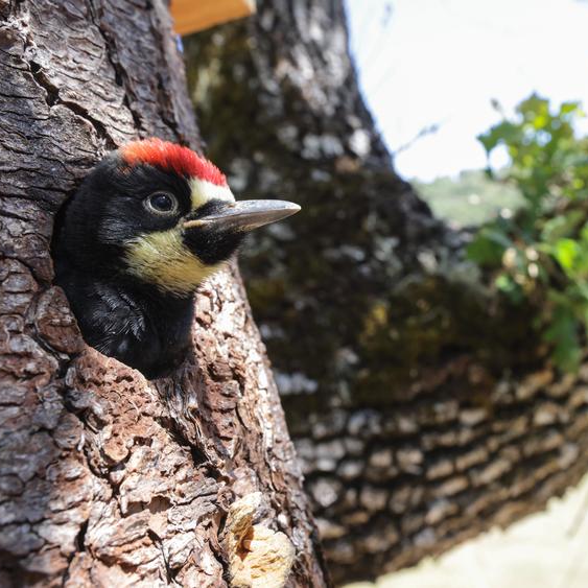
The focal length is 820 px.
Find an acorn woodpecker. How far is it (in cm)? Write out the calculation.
Pixel: (148, 248)
Edge pixels: (100, 350), (192, 151)
Span in the image = sqrt((192 - 100)^2 + (350 - 151)^2) = 219 px
Real span: about 5.6 cm
Distance from the camera = focal length * real span / span in the image = 820 * 5.6 / 219 = 21.0 cm
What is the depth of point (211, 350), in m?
0.209
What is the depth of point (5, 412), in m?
0.161
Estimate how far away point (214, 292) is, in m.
0.223
